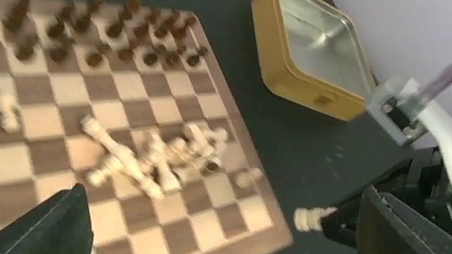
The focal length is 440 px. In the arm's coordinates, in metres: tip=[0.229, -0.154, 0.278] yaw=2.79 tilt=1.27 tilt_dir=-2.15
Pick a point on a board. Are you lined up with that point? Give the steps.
Board: at (158, 250)
Spot straight below the gripper: below the picture
Gap right in the picture ≈ 0.113 m
Gap up in the picture ≈ 0.089 m
Picture right, in the arm's axes = (cos(yaw), sin(yaw)) = (cos(2.79), sin(2.79)) = (-0.939, 0.344)
Picture up, in the arm's axes = (-sin(yaw), cos(yaw)) = (-0.344, -0.939)
Move = gap right × picture right + gap up × picture up = 0.113 × (-0.939, 0.344) + 0.089 × (-0.344, -0.939) = (-0.137, -0.045) m
New position = tip + move = (0.229, -0.154) + (-0.137, -0.045) = (0.092, -0.199) m
Length of the move = √((-0.137)² + (-0.045)²) = 0.144 m
Lined up (within 0.02 m)? 0.144 ≥ 0.02, so no
